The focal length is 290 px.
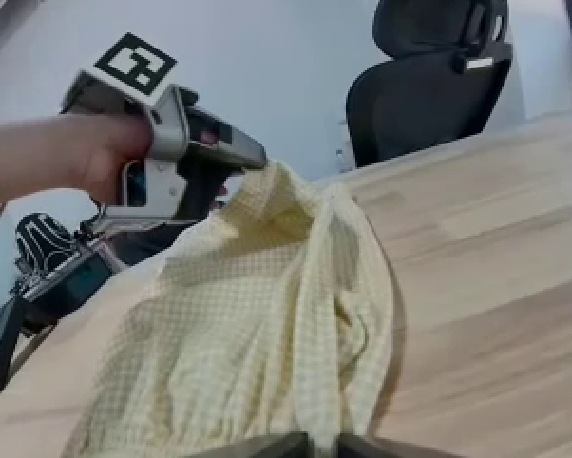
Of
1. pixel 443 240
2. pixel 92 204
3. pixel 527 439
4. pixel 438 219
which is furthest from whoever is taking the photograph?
pixel 92 204

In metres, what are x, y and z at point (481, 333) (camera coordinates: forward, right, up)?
(0.112, 0.094, -0.047)

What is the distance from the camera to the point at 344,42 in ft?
5.33

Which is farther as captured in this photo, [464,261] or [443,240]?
[443,240]

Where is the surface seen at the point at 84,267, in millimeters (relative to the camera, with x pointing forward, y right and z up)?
(582, -451, -66)

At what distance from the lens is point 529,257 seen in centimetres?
14.1

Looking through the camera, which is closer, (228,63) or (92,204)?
(228,63)

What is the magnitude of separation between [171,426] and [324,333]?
99 millimetres

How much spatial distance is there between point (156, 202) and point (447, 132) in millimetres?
728

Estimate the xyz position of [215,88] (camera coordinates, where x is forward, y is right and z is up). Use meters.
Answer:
(1.775, -0.442, 0.883)

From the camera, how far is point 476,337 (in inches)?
4.39

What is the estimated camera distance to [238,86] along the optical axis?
176.6 centimetres

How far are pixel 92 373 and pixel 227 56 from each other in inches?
74.73

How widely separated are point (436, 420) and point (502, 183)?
0.26 meters

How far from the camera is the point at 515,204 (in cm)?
20.1

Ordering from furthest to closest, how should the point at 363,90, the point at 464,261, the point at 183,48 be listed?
1. the point at 183,48
2. the point at 363,90
3. the point at 464,261

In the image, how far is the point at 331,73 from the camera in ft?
5.56

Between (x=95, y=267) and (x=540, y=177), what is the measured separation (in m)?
0.80

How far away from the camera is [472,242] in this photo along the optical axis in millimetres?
181

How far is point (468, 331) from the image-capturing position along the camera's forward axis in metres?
0.12

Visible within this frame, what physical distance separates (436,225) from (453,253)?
0.167 ft

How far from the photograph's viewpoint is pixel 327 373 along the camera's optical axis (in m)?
0.12

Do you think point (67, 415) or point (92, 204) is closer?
point (67, 415)
